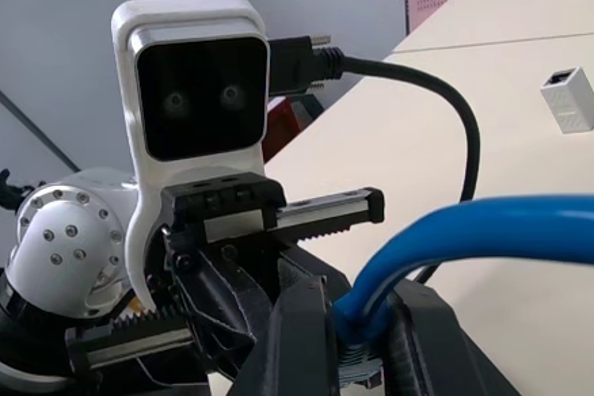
The small white block length?
=> 0.038 meters.
